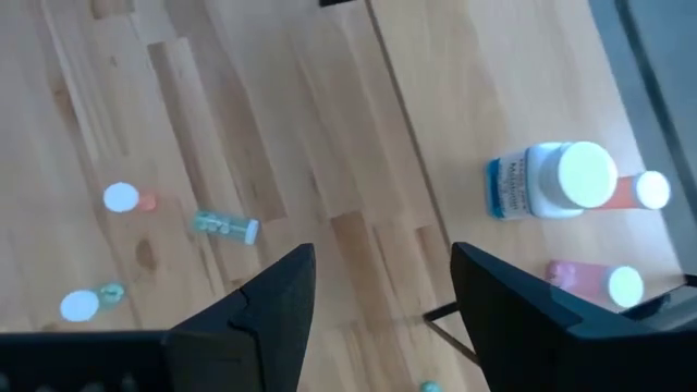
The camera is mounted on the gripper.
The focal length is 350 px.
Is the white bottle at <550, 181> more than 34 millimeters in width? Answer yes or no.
yes
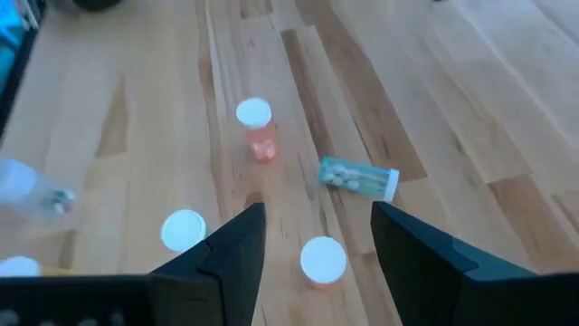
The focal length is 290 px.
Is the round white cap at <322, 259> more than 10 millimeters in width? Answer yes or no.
yes
